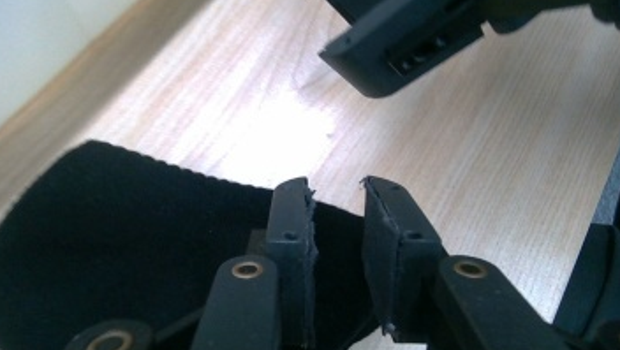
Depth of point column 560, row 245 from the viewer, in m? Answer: 0.156 meters
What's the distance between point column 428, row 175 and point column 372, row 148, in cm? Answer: 2.6 centimeters
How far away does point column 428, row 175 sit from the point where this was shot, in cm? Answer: 16.0 centimeters
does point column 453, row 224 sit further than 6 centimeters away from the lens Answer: yep
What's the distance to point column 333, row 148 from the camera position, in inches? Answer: 6.3 inches
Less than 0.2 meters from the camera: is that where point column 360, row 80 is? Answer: yep
